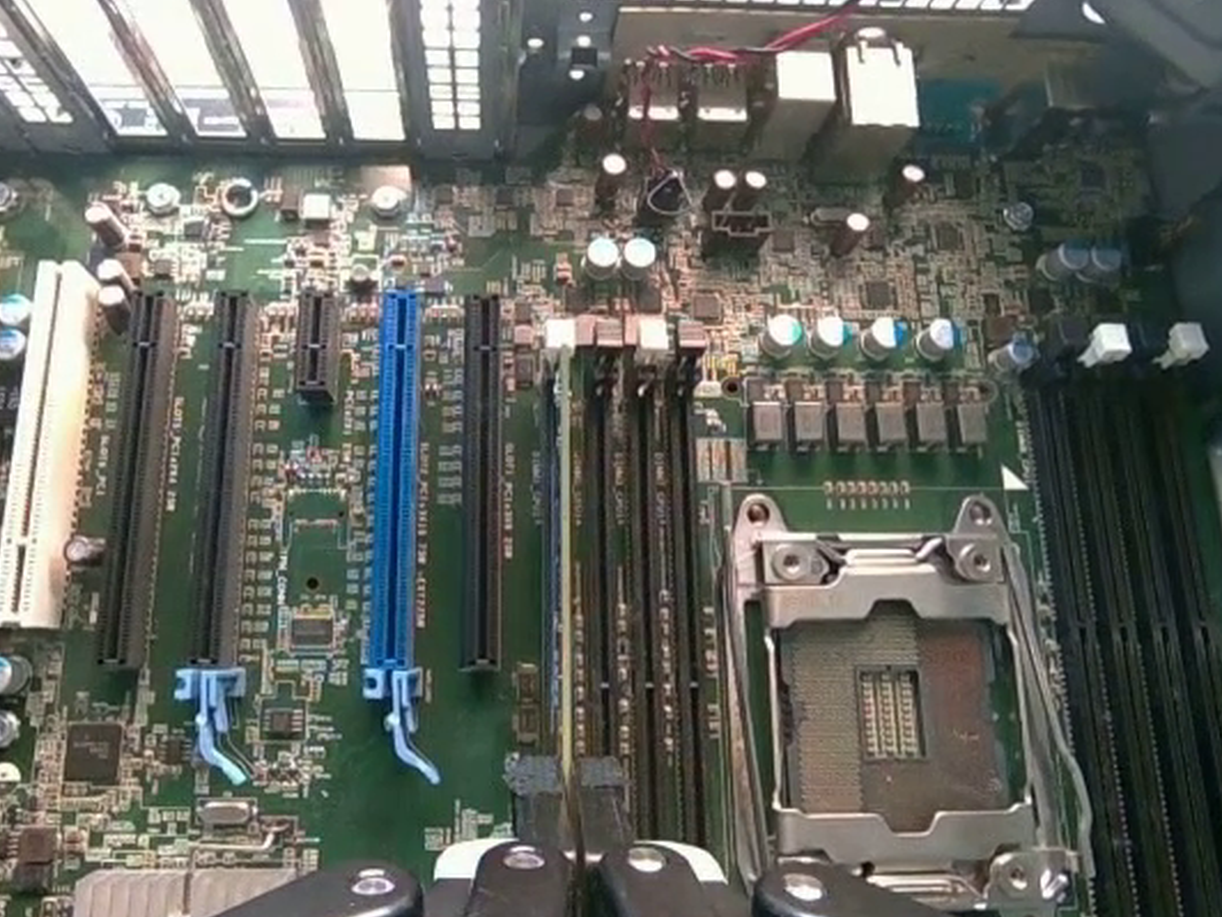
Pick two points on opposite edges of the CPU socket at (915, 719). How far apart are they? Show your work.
True size ≈ 7.9 cm
Opposite edges: (729, 719), (1060, 719)
Size in pixels = 1060 - 729 = 331 px
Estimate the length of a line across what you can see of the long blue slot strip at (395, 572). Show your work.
True size ≈ 10.8 cm
Opposite edges: (385, 296), (403, 762)
Size in pixels = √((403 - 385)² + (762 - 296)²) = 466 px
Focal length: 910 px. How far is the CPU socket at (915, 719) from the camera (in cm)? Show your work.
Distance = focal length · true size / size in pixels = 910 · 7.9 / 331 = 21.7 cm
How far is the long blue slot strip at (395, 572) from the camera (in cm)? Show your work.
Distance = focal length · true size / size in pixels = 910 · 10.8 / 466 = 21.1 cm
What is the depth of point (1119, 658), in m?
0.217
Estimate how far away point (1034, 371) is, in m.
0.230
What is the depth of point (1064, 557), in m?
0.223
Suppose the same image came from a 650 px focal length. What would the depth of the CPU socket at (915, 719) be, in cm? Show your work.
Distance = focal length · true size / size in pixels = 650 · 7.9 / 331 = 15.5 cm
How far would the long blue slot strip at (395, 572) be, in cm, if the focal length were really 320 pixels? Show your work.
Distance = focal length · true size / size in pixels = 320 · 10.8 / 466 = 7.4 cm
